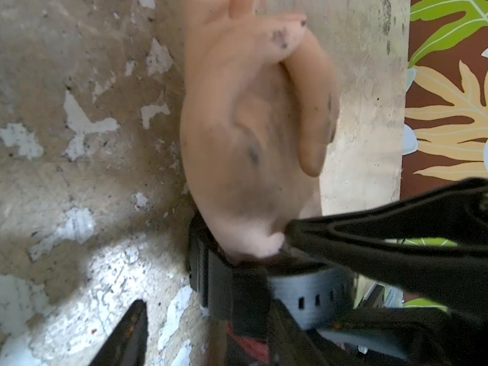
[request] The black rubbery-strapped watch is to the right of the end effector, true?
[reply] yes
[request] What's the depth of the black rubbery-strapped watch in this frame? No need to be exact.
[reply] 103 mm
